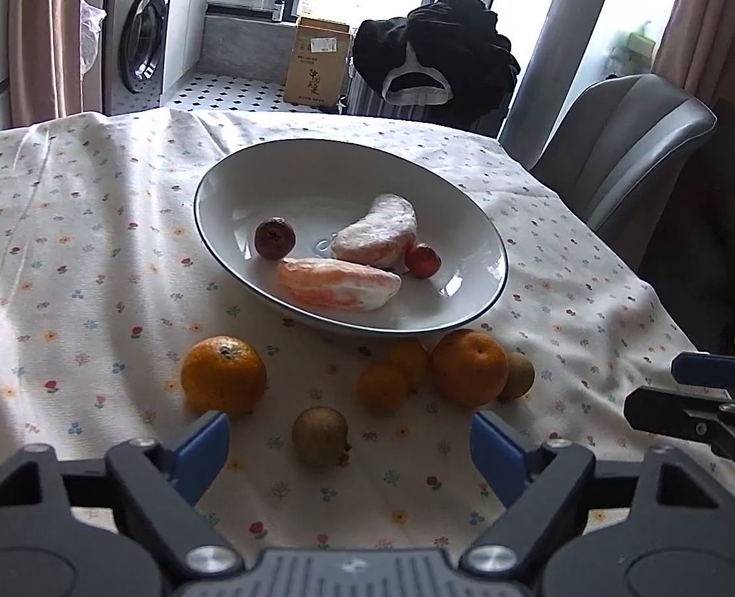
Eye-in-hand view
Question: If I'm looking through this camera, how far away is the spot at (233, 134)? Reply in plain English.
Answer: Maybe 431 mm.

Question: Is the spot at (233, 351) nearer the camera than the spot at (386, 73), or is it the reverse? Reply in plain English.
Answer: The spot at (233, 351) is closer to the camera.

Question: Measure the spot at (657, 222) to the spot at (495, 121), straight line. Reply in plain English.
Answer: Roughly 568 mm.

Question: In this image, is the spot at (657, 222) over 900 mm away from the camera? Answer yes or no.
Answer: yes

